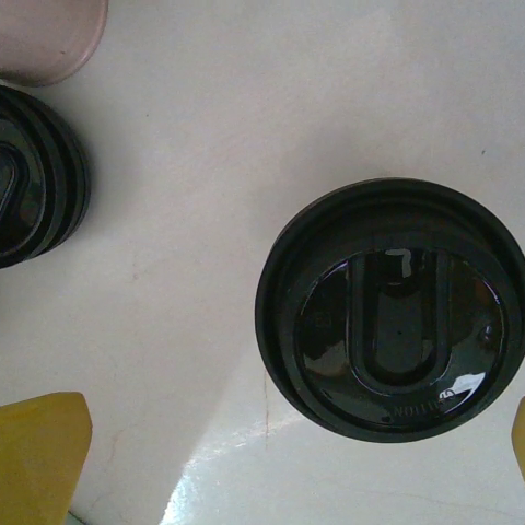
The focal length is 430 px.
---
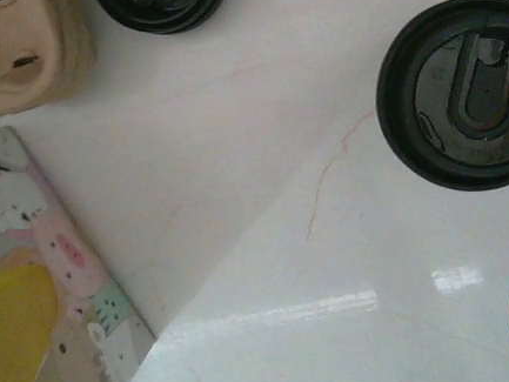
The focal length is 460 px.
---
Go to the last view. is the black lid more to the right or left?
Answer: right
